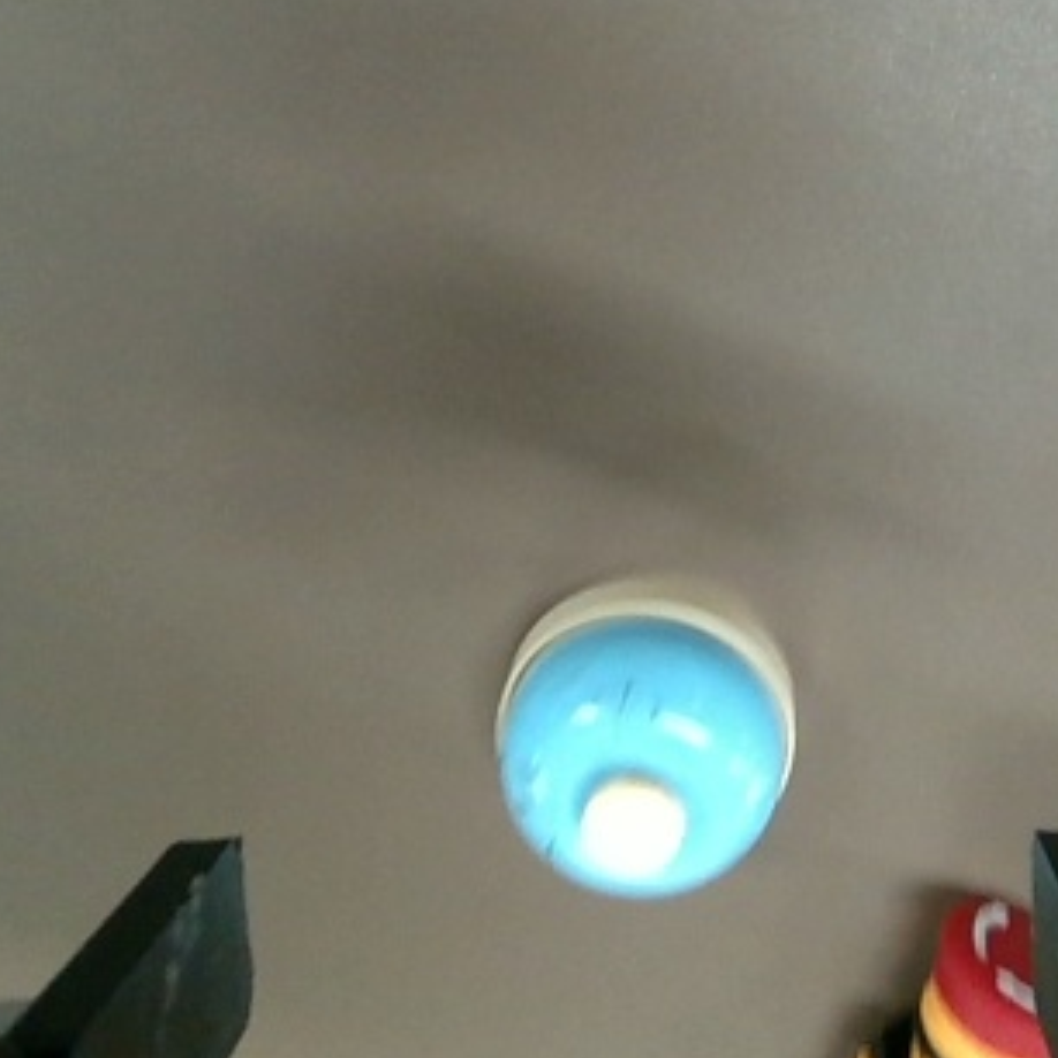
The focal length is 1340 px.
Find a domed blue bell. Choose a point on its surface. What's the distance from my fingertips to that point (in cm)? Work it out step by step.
Where the fingertips would meet: pixel (639, 859), depth ~ 16.4 cm
Domed blue bell: pixel (644, 741), depth ~ 25.6 cm
Ahead = object depth - fingertip depth = 25.6 - 16.4 = 9.2 cm
Right of the fingertips ~ -0.5 cm
Down from the fingertips ~ 1.1 cm
Distance = sqrt(ahead**2 + right**2 + down**2) = sqrt(9.2**2 + (-0.5)**2 + 1.1**2) = 9.3 cm
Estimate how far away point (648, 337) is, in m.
0.271
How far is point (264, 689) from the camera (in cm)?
29.5
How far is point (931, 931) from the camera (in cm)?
30.4
